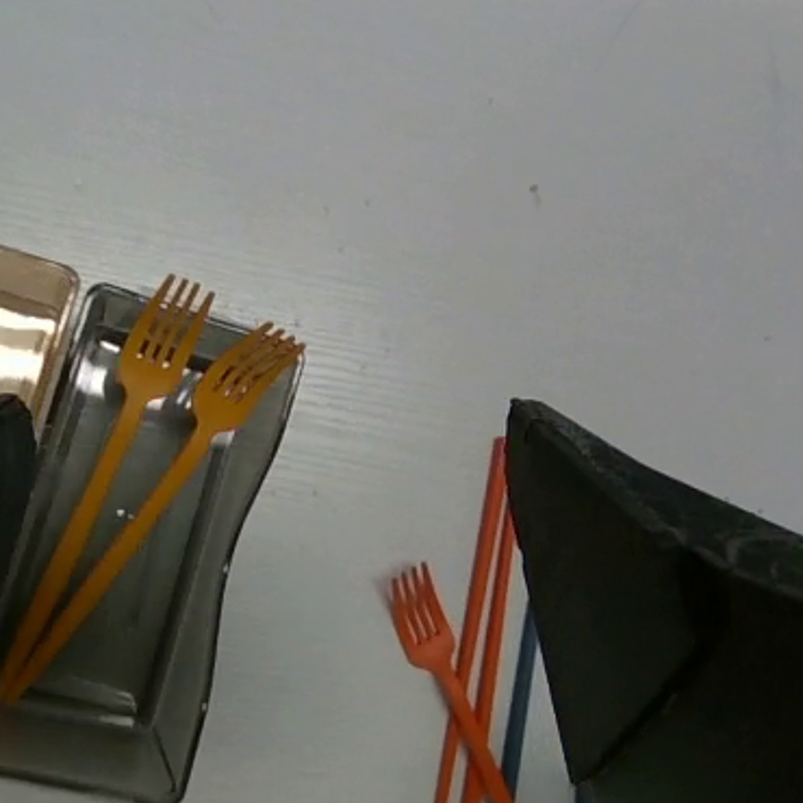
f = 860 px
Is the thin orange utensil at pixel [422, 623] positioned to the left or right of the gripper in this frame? Easy: right.
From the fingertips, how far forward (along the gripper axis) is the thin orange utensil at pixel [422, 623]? I'd say 53 millimeters.
